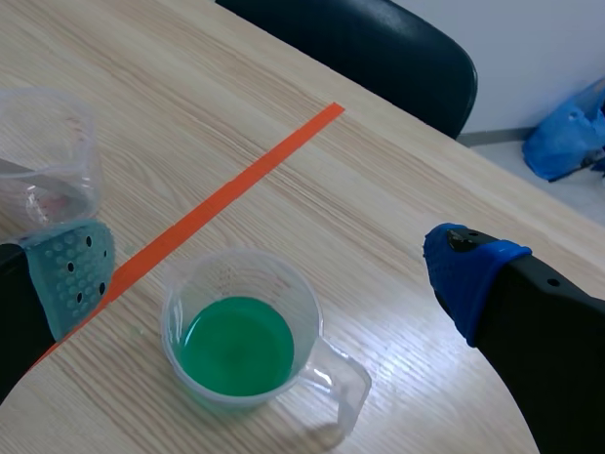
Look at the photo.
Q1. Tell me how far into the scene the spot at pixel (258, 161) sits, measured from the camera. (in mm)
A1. 414 millimeters

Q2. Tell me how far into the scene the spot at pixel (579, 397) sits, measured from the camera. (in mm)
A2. 66 millimeters

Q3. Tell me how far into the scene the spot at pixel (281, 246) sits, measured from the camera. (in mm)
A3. 356 millimeters

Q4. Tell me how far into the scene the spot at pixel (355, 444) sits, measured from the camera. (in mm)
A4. 271 millimeters

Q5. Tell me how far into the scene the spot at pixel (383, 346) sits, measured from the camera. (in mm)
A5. 319 millimeters

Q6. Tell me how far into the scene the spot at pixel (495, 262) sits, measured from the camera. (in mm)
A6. 84 millimeters

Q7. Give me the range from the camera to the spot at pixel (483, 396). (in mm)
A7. 310 millimeters

